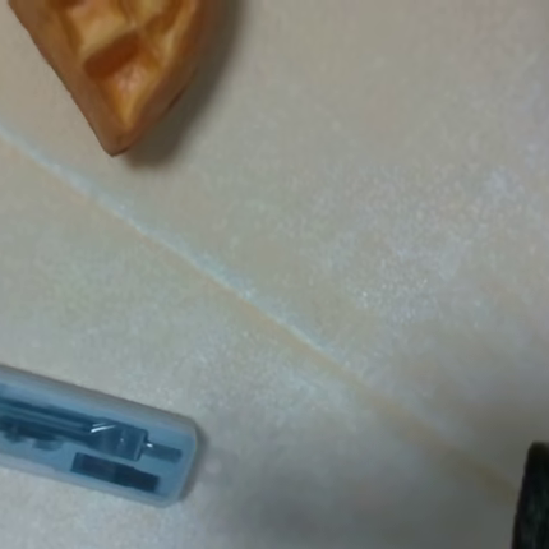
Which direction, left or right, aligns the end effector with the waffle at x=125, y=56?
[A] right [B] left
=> [B]
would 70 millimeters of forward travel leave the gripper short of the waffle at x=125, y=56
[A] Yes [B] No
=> [A]
